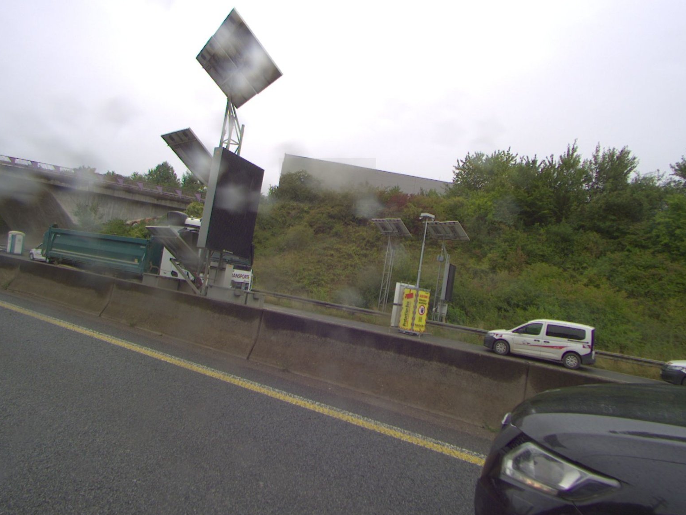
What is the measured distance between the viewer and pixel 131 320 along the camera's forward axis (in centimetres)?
831

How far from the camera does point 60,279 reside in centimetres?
997

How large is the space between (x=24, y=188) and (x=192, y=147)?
183 ft

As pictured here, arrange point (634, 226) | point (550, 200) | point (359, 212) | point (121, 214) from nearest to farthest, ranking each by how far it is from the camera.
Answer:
1. point (634, 226)
2. point (550, 200)
3. point (359, 212)
4. point (121, 214)

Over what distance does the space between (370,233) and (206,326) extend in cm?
3282

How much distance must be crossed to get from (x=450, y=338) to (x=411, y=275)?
313 inches

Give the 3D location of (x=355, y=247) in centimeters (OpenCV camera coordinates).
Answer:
(104, -80, 3862)

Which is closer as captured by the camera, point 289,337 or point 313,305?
point 289,337

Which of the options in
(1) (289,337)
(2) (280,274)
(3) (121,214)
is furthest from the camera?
(3) (121,214)

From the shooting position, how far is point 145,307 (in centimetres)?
845

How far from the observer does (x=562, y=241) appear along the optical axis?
3168cm

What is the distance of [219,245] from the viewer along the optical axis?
9220 millimetres

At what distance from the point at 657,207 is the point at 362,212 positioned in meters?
23.5

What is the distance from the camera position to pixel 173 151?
10655 millimetres

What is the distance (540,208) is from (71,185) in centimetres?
4914

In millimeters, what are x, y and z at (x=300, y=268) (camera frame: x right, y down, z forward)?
(-3455, 864, 35382)

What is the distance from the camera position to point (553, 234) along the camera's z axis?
32766mm

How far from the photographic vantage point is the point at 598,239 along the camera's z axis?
99.7ft

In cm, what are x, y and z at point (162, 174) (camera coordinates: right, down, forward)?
(-2855, -1265, 6948)

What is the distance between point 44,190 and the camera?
51.6 m

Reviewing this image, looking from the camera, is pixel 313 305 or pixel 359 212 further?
pixel 359 212

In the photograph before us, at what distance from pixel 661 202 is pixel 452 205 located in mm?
15441

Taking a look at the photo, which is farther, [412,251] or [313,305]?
[412,251]
